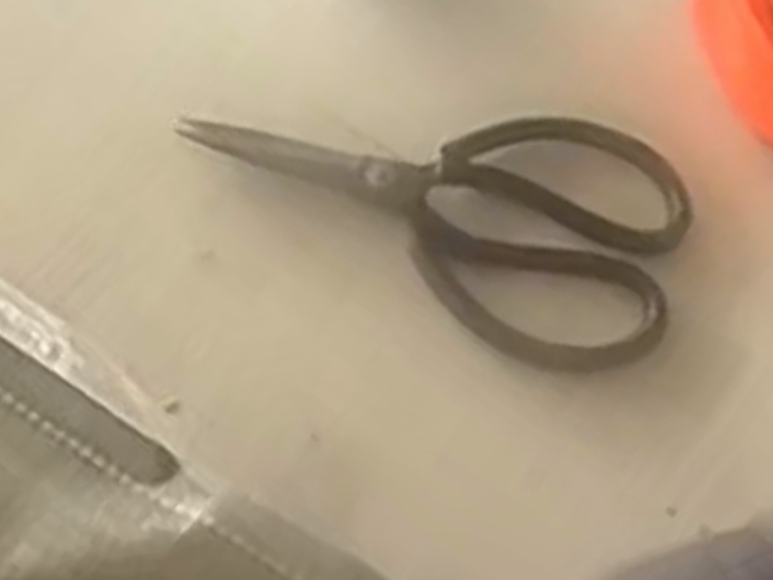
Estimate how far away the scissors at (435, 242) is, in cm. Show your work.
Edge pixels: (189, 139), (643, 143)
Physical span across the line of sight: about 19.3 cm
Span in the image = sqrt((643 - 189)^2 + (143 - 139)^2) = 454 px
Focal length: about 1510 px
Distance from the camera = focal length * physical span / span in the image = 1510 * 19.3 / 454 = 64.2 cm
